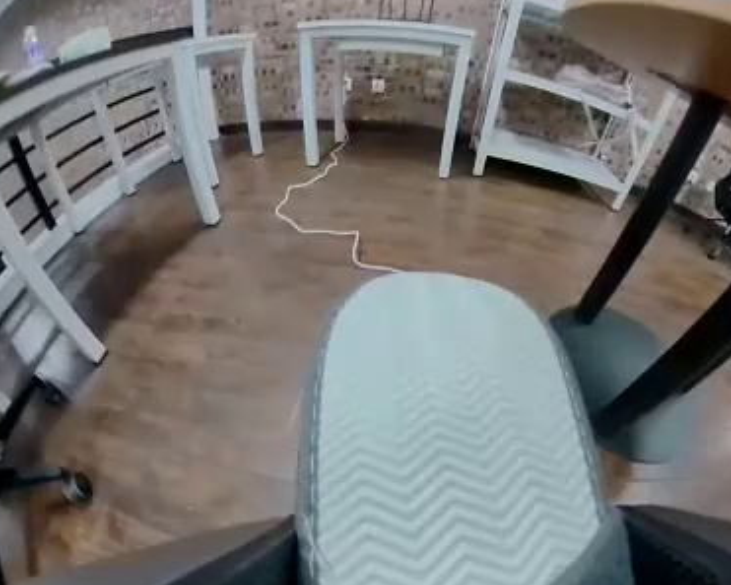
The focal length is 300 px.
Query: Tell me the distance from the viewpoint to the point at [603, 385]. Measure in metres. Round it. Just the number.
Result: 0.65
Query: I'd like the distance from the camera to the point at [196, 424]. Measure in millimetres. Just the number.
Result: 705
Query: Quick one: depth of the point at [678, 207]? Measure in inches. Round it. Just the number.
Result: 77
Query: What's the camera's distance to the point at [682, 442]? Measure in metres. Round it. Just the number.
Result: 0.47
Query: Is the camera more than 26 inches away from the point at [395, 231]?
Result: Yes
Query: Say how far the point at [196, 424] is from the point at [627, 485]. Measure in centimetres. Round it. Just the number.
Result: 111
